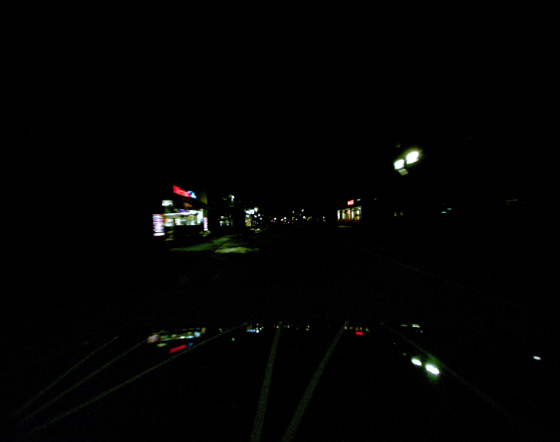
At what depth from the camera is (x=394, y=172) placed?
2276 centimetres

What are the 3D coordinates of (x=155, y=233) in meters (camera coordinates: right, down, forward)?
(-7.09, 0.56, 11.12)

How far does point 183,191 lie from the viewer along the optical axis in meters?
14.6

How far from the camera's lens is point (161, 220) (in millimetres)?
11696

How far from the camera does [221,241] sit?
57.4ft

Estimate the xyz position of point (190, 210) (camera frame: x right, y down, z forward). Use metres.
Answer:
(-7.27, -0.99, 15.70)

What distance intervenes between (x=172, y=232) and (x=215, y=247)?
3008 mm

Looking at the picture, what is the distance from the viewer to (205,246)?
13917 mm

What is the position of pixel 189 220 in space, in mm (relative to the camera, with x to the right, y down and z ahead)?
(-8650, -303, 18510)

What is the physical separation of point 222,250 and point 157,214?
428 centimetres

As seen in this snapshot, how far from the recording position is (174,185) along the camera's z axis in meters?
13.4

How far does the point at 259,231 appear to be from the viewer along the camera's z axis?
2490 centimetres

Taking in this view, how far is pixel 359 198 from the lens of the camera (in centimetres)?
1499

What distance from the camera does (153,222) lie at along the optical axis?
1109 centimetres
